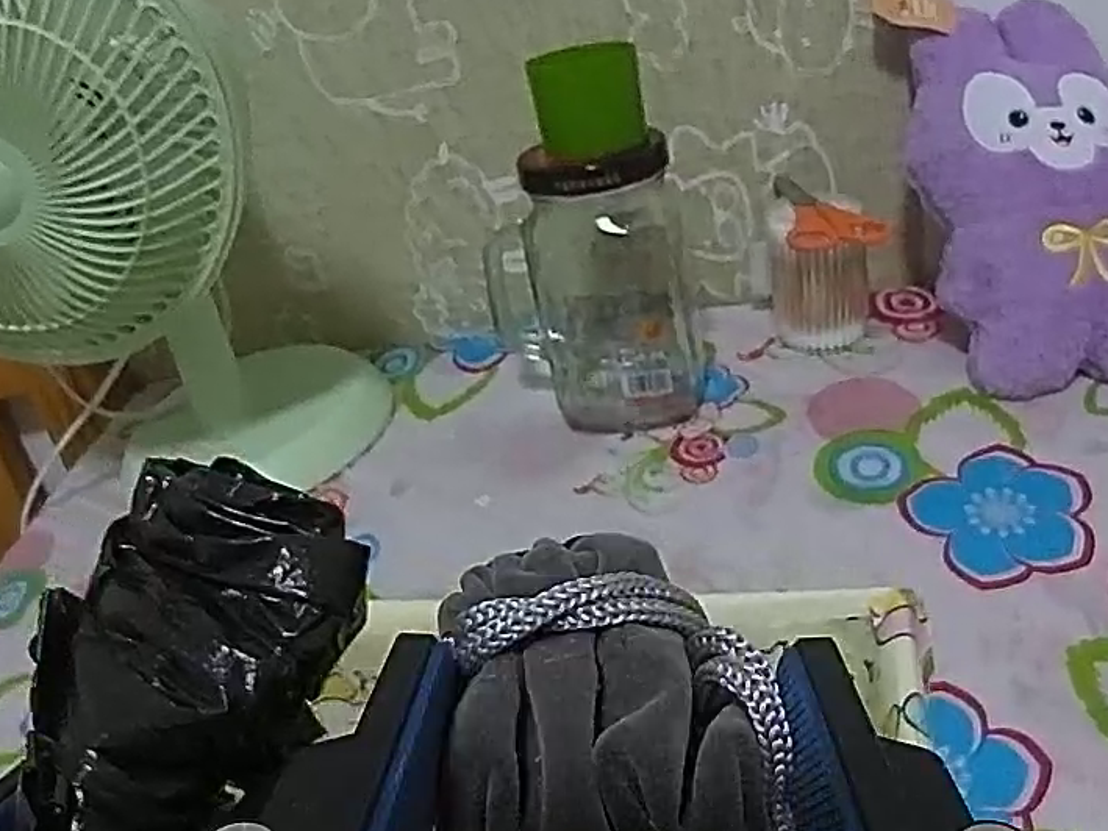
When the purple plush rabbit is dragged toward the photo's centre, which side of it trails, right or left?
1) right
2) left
1
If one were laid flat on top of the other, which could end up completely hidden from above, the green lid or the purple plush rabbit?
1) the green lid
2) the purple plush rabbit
1
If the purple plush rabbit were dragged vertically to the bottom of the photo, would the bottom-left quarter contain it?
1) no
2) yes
1
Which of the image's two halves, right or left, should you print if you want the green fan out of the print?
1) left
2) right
2
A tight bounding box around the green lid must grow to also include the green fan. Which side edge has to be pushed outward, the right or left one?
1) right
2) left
2
